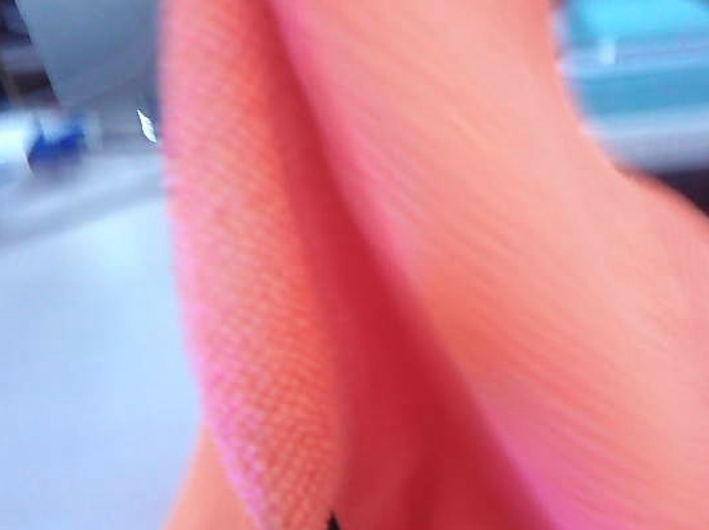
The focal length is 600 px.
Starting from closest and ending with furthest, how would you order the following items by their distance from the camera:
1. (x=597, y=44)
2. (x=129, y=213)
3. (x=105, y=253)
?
(x=597, y=44) → (x=105, y=253) → (x=129, y=213)

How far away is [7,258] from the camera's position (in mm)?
420

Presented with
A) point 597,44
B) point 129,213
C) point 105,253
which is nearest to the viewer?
point 597,44

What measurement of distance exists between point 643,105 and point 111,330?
32.0 centimetres

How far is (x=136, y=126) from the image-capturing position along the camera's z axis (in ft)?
1.87

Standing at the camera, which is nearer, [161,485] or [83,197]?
[161,485]

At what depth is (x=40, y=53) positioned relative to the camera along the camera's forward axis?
53.2 cm

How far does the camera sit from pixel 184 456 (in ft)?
0.89

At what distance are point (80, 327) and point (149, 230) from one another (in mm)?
101

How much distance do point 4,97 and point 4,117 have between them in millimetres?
48

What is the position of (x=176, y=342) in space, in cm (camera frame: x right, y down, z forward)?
(-9.7, 4.2, 33.2)

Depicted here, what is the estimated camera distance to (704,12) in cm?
37.9

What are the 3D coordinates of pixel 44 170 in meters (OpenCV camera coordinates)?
(-0.251, -0.076, 0.501)

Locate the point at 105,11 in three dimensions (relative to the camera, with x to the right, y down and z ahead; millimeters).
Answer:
(-205, -209, 513)

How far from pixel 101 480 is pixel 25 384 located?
8.7 centimetres

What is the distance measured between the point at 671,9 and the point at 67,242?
43.2 centimetres

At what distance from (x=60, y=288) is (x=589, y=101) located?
333 mm

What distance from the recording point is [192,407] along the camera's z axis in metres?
0.29

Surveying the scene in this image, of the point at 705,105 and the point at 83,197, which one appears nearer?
the point at 705,105

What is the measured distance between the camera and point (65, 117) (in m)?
0.56

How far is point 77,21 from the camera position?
517mm

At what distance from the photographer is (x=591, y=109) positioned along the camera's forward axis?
0.33 meters
